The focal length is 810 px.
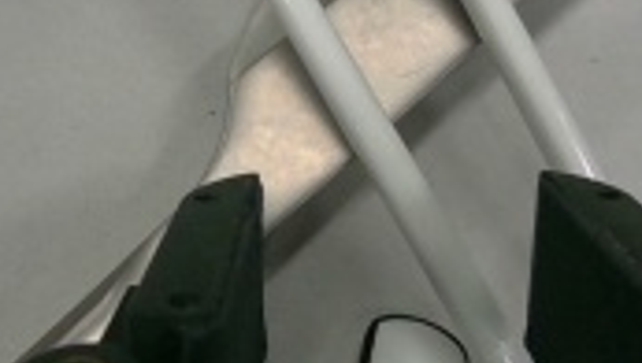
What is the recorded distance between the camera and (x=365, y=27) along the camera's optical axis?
124 millimetres

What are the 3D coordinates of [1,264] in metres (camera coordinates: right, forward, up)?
(-0.047, 0.119, -0.012)

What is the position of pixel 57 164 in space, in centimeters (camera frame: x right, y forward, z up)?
(-4.0, 12.4, 0.3)

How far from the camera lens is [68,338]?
0.096 metres

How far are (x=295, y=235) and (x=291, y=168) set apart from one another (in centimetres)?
1.4

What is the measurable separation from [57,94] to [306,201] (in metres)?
0.043

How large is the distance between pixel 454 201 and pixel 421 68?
0.025m

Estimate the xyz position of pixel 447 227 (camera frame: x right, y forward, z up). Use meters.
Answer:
(0.020, 0.125, -0.007)

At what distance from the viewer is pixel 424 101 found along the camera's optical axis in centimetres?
13.9

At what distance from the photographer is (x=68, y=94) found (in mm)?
127

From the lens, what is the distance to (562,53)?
0.146m

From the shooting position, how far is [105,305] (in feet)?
0.318

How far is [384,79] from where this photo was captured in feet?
0.408

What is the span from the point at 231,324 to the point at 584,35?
0.103 m

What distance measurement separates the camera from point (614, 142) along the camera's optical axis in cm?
14.5

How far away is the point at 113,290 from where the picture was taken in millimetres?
98

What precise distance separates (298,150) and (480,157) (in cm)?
3.6

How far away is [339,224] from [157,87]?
0.120ft
